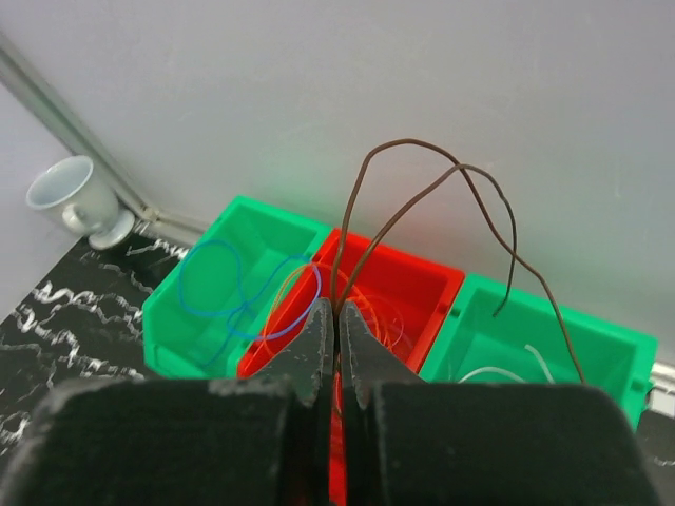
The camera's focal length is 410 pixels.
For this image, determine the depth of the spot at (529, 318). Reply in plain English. It's about 291 mm away.
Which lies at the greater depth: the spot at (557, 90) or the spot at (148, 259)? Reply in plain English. It's the spot at (148, 259).
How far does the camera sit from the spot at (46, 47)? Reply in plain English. 399 mm.
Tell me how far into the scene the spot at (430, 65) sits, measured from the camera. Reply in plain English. I'd estimate 232 mm.
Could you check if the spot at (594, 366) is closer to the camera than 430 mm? yes
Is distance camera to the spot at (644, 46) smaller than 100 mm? no
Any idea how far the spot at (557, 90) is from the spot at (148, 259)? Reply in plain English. My estimate is 475 mm.
